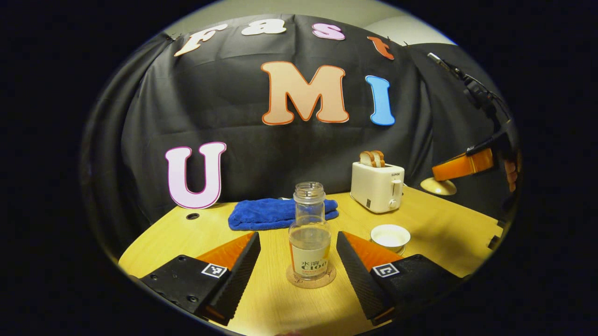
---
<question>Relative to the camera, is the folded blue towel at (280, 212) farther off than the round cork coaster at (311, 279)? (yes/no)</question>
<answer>Yes</answer>
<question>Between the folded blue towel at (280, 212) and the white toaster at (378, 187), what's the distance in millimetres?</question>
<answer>297</answer>
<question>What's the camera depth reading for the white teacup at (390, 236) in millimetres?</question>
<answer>234</answer>
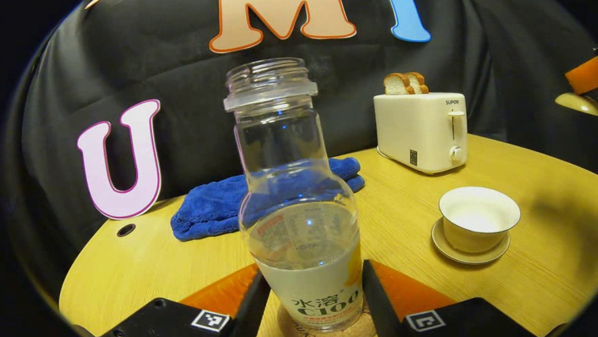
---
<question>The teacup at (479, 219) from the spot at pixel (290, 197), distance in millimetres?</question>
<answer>196</answer>
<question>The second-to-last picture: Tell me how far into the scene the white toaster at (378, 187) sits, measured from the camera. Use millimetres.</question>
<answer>395</answer>
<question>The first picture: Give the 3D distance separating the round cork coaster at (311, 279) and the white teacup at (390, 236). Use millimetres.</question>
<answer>180</answer>
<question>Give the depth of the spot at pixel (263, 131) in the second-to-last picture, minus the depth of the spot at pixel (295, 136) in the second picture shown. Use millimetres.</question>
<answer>429</answer>
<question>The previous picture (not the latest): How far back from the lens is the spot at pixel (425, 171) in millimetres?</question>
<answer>539</answer>
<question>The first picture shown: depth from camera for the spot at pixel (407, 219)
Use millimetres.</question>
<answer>344</answer>
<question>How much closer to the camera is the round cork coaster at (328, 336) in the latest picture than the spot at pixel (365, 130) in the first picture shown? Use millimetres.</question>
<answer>460</answer>
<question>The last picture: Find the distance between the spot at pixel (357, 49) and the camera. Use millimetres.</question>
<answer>441</answer>
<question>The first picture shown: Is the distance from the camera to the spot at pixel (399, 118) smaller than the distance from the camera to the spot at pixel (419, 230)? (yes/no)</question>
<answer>No</answer>
